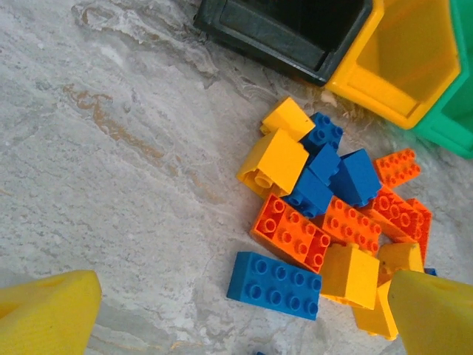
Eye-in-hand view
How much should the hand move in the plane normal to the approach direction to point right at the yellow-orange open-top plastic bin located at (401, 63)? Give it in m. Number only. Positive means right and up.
[0.175, 0.049]
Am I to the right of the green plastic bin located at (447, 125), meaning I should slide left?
No.
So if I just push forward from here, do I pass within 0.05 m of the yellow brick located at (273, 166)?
Yes.
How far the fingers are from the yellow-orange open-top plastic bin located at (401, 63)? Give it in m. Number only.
0.330
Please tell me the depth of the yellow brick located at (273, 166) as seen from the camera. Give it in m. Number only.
0.200
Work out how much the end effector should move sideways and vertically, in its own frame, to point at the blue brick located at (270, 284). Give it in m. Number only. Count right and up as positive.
[0.018, -0.074]
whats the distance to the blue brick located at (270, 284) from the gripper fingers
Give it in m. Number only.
0.106
